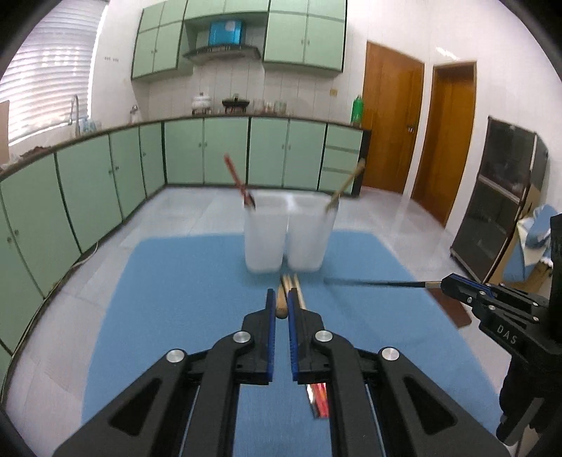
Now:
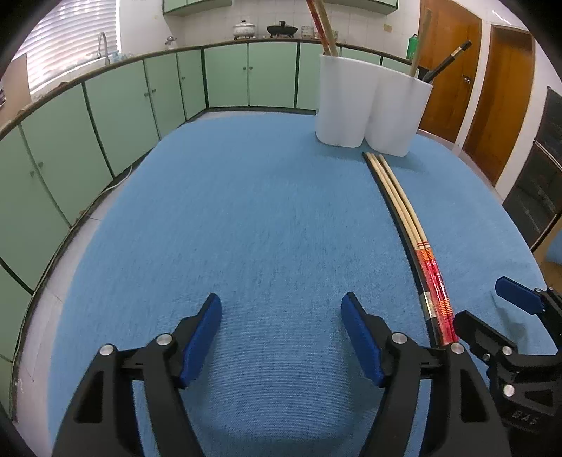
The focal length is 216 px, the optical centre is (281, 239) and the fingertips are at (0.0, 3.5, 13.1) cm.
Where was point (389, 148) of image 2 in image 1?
[303, 265]
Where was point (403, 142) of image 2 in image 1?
[316, 257]
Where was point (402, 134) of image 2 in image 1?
[315, 252]
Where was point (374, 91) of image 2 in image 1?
[286, 229]
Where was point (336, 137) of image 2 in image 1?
[259, 264]
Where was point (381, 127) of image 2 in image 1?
[296, 251]
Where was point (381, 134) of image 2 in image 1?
[297, 256]
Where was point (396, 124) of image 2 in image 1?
[309, 247]
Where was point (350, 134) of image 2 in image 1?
[270, 261]
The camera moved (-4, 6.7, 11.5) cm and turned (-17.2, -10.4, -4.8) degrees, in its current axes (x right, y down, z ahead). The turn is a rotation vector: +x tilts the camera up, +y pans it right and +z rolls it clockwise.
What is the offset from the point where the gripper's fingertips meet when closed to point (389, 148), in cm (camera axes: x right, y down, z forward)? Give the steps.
In image 1: (303, 265)
Lens distortion: too large to triangulate
Depth by eye ≈ 25.6 cm
Right of the camera ≈ 15.1 cm
Down from the camera ≈ -12.7 cm
From the fingertips = (right, down, depth) − fingertips = (15.1, -12.7, 25.6) − (0.0, 3.5, 13.1) = (15.1, -16.2, 12.5) cm
Between the fingers? no
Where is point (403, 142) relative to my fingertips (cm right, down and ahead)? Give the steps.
In image 1: (316, 257)
Lens distortion: too large to triangulate
Depth by eye ≈ 24.4 cm
Right of the camera ≈ 17.1 cm
Down from the camera ≈ -13.5 cm
From the fingertips = (right, down, depth) − fingertips = (17.1, -13.5, 24.4) − (0.0, 3.5, 13.1) = (17.1, -17.0, 11.3) cm
Between the fingers? no
